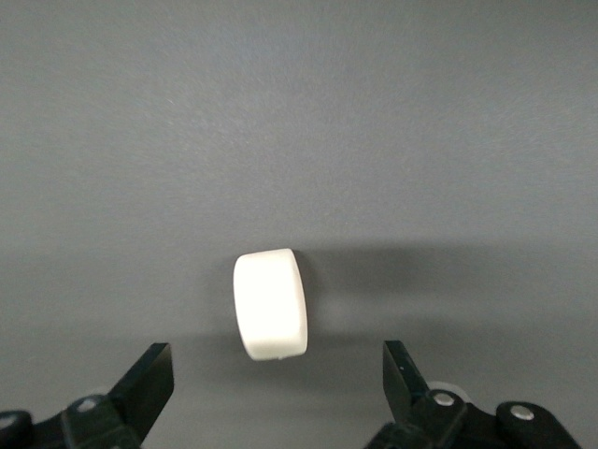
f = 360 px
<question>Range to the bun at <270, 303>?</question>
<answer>19.4 cm.</answer>
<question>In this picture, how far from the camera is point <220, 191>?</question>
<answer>22.4 cm.</answer>
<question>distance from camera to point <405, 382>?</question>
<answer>11.8 cm.</answer>
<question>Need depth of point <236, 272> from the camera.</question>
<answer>20.4 cm.</answer>
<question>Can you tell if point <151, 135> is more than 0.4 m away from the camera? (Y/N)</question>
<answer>N.</answer>
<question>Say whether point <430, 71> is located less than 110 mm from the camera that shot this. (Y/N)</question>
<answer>N.</answer>
